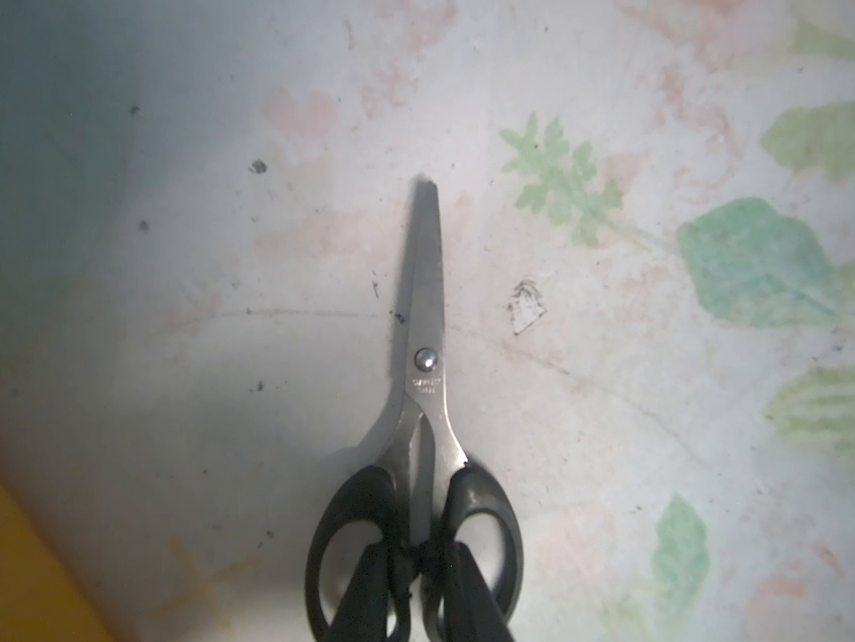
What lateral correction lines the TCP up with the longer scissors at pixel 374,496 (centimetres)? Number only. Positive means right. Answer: -1.0
